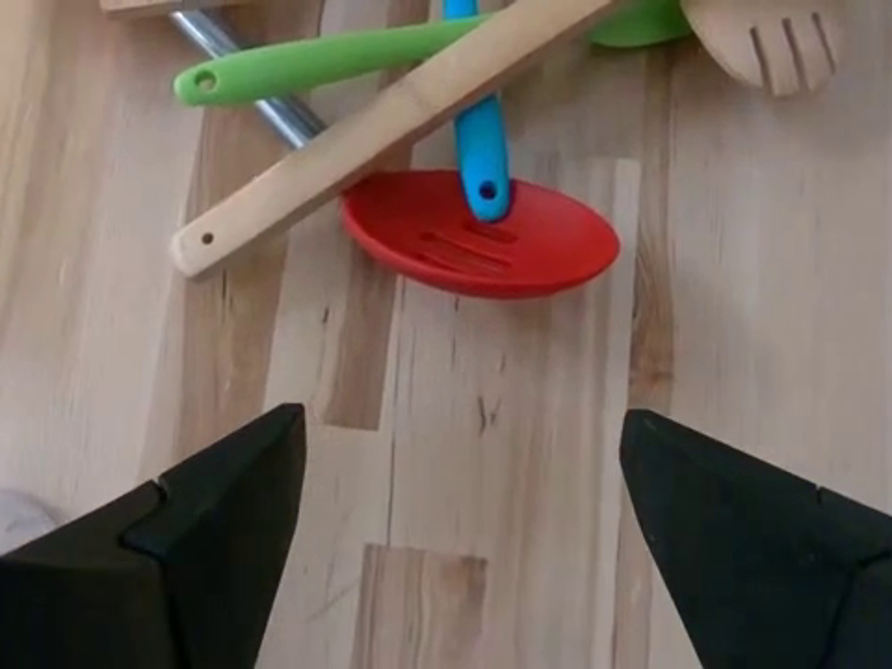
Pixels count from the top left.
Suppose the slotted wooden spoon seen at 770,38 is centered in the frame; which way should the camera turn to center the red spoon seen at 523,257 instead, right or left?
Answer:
left
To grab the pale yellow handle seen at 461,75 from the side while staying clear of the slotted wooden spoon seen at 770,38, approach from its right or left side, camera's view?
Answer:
left
